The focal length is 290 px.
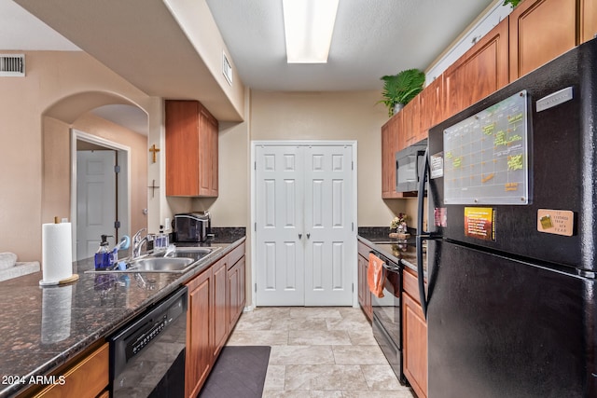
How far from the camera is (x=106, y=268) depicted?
1697 mm

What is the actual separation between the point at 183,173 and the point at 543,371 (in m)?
2.76

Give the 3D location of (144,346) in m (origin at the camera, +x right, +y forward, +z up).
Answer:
(-0.62, 1.15, -0.59)

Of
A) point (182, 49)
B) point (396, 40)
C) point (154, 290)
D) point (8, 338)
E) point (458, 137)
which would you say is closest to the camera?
point (8, 338)

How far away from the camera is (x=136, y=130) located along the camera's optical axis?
496cm

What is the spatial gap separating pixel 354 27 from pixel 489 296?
2164 mm

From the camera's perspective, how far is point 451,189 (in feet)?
3.77

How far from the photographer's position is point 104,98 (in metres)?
2.78

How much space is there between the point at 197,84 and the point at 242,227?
69.3 inches

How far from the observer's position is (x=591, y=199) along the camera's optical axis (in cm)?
63

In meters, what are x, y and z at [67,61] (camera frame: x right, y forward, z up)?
(-2.12, 2.65, 1.27)

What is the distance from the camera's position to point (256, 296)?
3590 millimetres

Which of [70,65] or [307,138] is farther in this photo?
[307,138]

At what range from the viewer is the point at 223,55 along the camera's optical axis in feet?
8.02

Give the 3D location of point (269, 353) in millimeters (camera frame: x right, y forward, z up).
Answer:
(-256, 2512, -1349)

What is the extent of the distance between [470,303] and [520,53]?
44.9 inches

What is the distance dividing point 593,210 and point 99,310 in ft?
4.94

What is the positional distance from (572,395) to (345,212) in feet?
9.75

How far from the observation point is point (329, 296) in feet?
11.8

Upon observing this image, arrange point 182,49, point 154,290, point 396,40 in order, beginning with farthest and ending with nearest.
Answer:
1. point 396,40
2. point 182,49
3. point 154,290

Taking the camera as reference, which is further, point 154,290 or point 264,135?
point 264,135

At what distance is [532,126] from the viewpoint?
77cm

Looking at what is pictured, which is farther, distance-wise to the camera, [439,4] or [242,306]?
[242,306]
